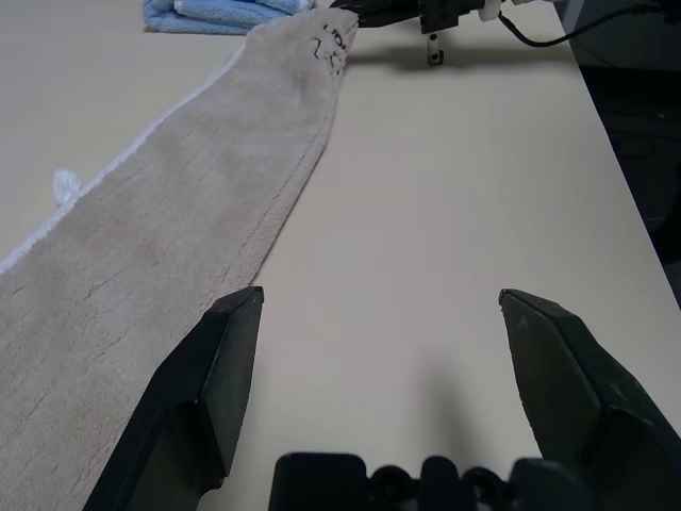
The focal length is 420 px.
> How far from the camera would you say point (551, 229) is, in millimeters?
235 millimeters.
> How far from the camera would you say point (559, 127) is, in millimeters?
309 millimeters.
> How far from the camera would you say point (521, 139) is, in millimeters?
297 millimeters.
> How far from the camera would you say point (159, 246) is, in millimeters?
212 millimeters.
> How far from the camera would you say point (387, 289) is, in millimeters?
207 millimeters.
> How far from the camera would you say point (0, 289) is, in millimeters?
201 millimeters.
